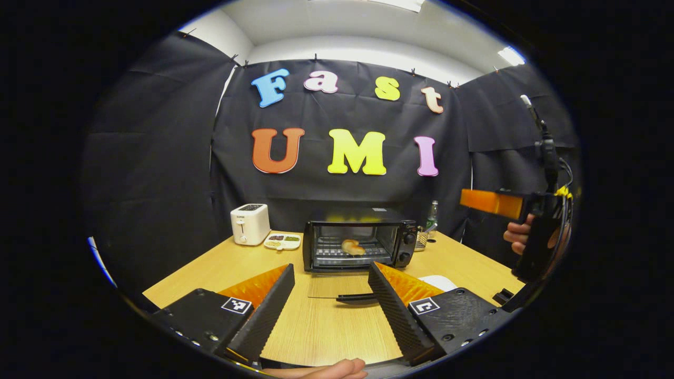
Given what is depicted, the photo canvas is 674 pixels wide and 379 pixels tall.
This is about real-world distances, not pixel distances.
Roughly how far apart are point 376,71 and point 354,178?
35.96 inches

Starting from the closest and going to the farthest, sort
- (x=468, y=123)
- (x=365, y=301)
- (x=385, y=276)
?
1. (x=385, y=276)
2. (x=365, y=301)
3. (x=468, y=123)

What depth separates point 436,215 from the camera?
0.67 m

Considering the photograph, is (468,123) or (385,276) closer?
(385,276)

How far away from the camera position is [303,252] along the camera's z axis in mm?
415

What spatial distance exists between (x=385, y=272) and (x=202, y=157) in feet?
3.20

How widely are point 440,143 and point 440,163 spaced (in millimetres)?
153

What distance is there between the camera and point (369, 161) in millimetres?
880

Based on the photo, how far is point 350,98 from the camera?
2.831 feet

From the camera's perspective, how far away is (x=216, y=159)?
30.14 inches

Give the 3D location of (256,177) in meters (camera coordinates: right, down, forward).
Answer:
(-0.428, -0.099, 0.843)

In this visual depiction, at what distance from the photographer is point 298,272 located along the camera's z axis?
42.6 centimetres

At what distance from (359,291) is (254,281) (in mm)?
342

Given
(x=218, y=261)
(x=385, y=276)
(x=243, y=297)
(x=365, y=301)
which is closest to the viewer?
(x=243, y=297)

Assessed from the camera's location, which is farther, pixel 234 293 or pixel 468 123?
pixel 468 123

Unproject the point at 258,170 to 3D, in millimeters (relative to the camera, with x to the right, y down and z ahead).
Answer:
(-417, -145, 842)

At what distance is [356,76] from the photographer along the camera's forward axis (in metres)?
0.84

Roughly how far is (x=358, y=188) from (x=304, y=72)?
3.074 ft

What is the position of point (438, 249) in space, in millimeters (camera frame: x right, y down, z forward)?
(418, 257, 548)

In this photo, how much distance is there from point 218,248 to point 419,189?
41.71 inches

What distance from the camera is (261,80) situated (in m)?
0.77

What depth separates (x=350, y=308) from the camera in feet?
0.92

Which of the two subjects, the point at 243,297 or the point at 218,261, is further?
the point at 218,261
